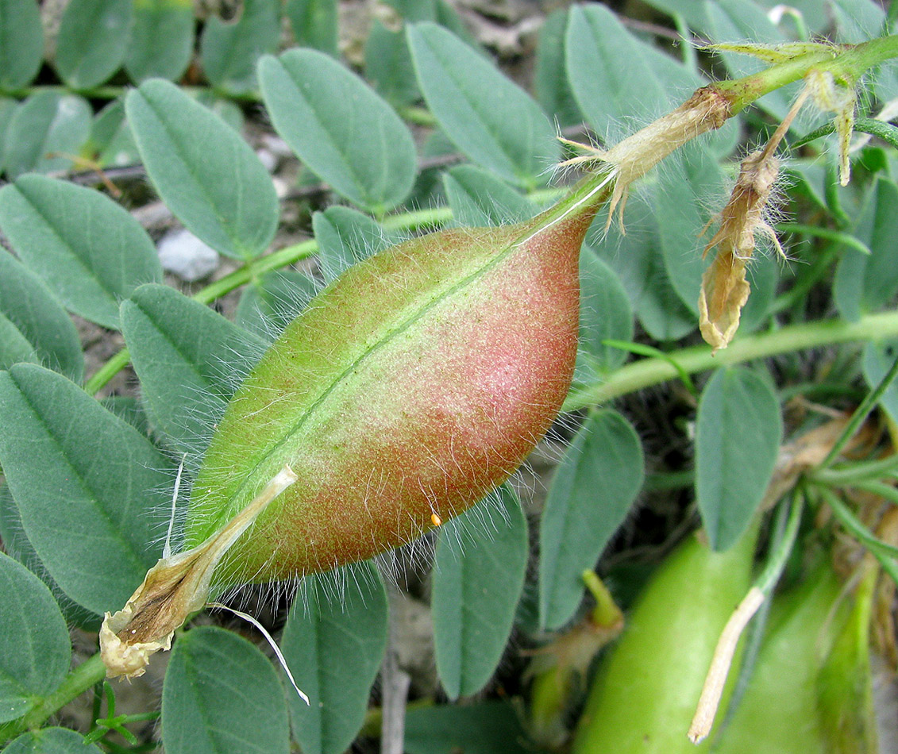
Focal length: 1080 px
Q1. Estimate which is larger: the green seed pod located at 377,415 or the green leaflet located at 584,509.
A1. I'd go with the green seed pod.

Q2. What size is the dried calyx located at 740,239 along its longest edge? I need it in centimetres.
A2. 1.7 centimetres.

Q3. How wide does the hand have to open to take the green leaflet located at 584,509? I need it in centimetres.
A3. Around 0.6 centimetres across.

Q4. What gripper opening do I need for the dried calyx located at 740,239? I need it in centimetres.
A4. My estimate is 0.5 centimetres.

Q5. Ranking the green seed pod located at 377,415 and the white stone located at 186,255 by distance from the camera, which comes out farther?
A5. The white stone is further away.

